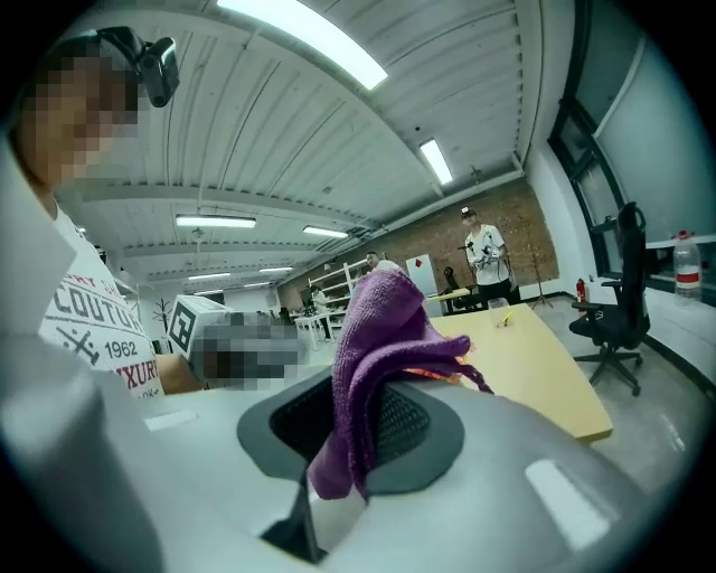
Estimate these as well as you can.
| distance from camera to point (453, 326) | 91.2 centimeters |
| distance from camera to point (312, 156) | 192.3 centimeters |
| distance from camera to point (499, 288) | 164.9 centimeters |
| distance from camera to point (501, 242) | 157.0 centimeters |
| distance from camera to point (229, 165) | 157.5 centimeters |
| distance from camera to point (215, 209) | 225.3 centimeters |
